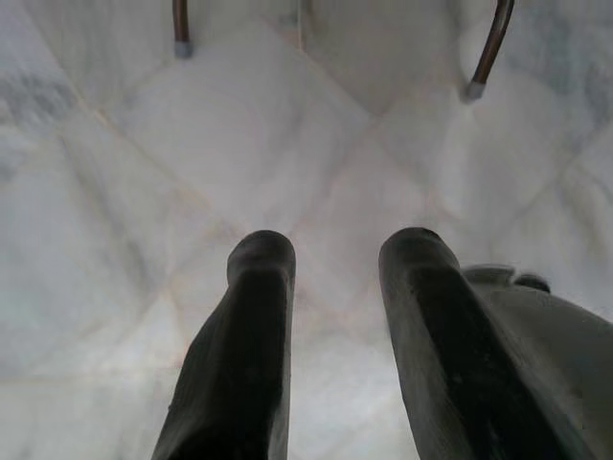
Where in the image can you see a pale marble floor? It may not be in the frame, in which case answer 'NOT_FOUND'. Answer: (144, 191)
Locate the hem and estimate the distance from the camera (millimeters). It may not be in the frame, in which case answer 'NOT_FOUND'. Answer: NOT_FOUND
